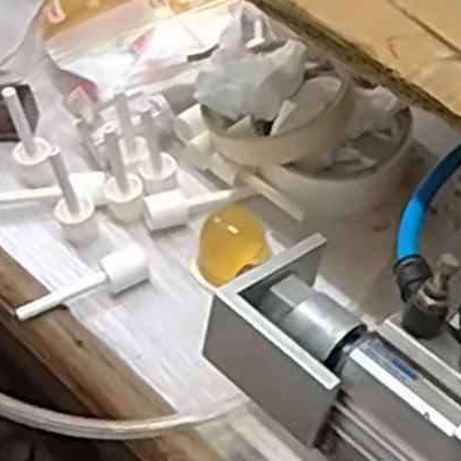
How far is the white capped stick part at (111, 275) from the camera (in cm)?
42.8
